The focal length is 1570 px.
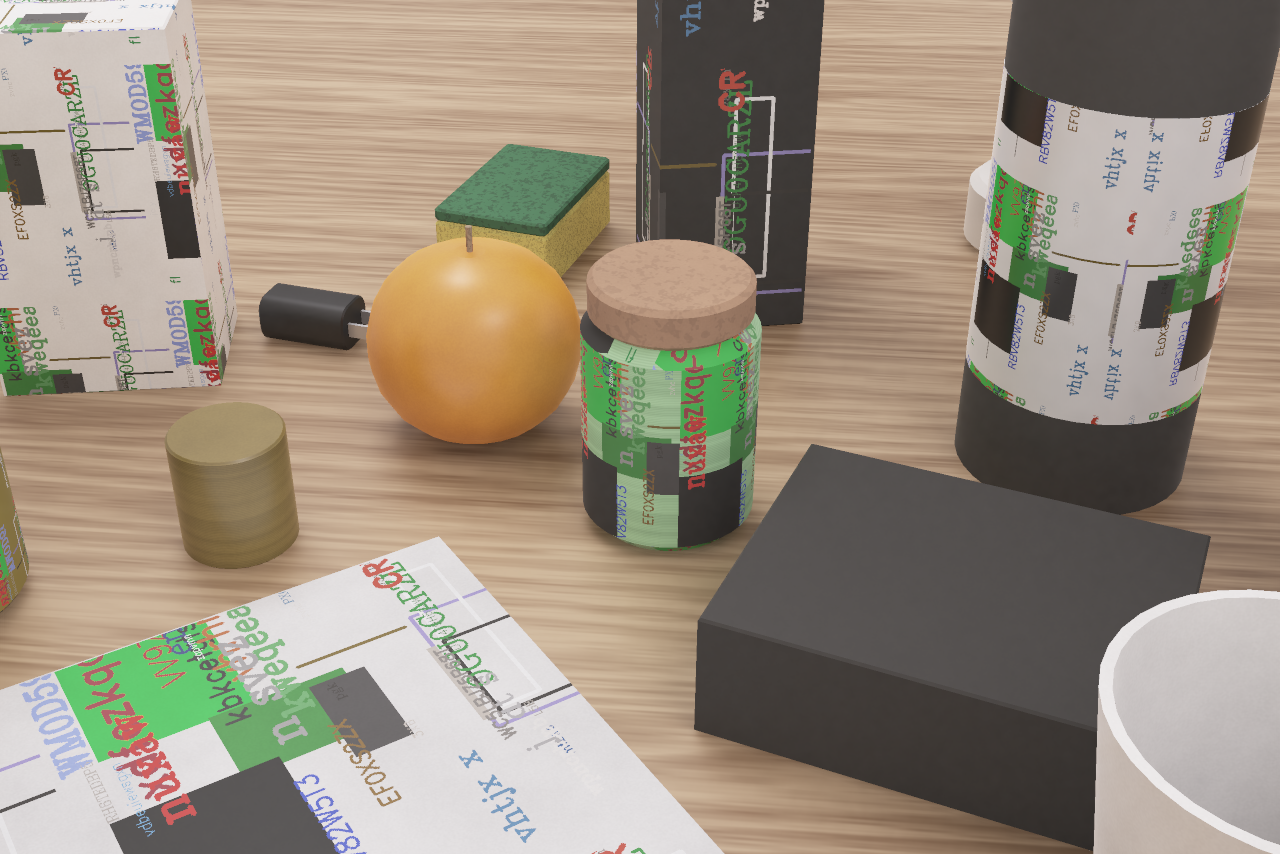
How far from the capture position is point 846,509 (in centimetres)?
50.7

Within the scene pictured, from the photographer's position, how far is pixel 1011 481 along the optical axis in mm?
587

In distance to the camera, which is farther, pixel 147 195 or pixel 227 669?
pixel 147 195

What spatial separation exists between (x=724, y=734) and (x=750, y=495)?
0.374ft

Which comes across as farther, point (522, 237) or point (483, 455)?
point (522, 237)

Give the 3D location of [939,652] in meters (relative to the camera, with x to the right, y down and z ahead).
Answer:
(0.085, 0.064, 0.447)

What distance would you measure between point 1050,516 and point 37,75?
1.302 ft

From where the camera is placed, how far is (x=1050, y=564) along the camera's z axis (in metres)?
0.48

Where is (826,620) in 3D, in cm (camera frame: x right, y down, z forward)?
(5.5, 5.7, 45.9)

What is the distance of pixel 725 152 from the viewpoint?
65.7cm

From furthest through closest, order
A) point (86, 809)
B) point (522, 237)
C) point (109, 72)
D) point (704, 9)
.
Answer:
point (522, 237), point (704, 9), point (109, 72), point (86, 809)

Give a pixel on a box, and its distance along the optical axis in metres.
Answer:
[933, 635], 0.453 metres

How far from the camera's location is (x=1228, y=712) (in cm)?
39.1

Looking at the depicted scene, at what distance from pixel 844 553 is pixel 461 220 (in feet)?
1.01

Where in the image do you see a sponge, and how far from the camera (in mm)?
[532,202], 732 mm

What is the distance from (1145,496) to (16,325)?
1.469ft

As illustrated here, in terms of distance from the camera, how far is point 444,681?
50.1cm

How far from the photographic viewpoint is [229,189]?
83.2cm

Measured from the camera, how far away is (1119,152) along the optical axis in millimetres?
507
